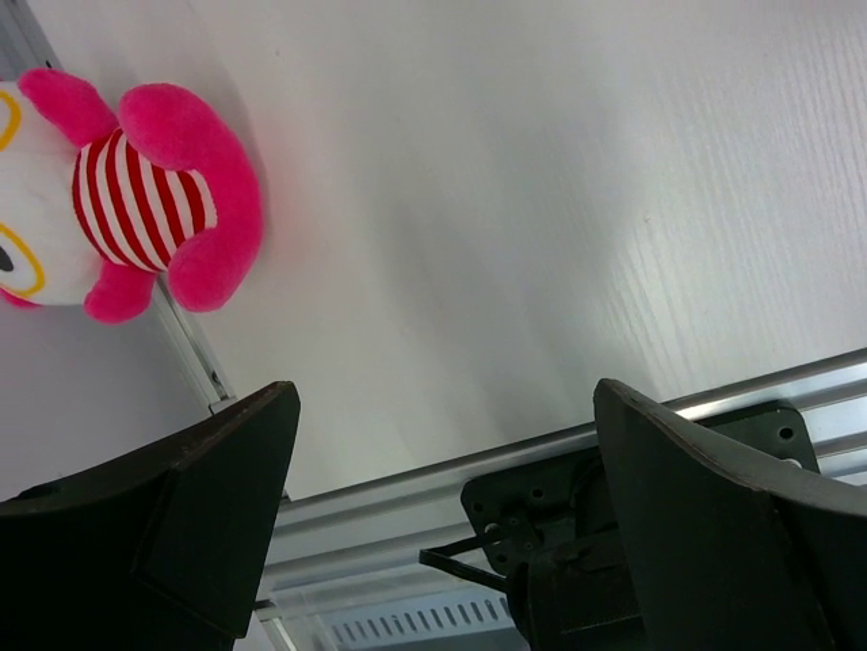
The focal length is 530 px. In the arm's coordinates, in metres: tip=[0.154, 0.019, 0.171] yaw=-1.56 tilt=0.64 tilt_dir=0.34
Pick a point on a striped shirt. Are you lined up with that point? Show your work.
Striped shirt: at (140, 209)
Spot straight below the gripper: (513, 285)
Gap right in the picture ≈ -0.186 m
Gap up in the picture ≈ 0.046 m
Picture right, in the arm's axes = (cos(yaw), sin(yaw)) = (cos(-1.56), sin(-1.56)) = (0.011, -1.000)
Picture up, in the arm's axes = (-sin(yaw), cos(yaw)) = (1.000, 0.011)
Move = gap right × picture right + gap up × picture up = -0.186 × (0.011, -1.000) + 0.046 × (1.000, 0.011) = (0.044, 0.187) m
Goal = tip + move = (0.154, 0.019) + (0.044, 0.187) = (0.198, 0.206) m
Distance to move = √(0.044² + 0.187²) = 0.192 m
Lined up (within 0.02 m)? 0.192 ≥ 0.02, so no
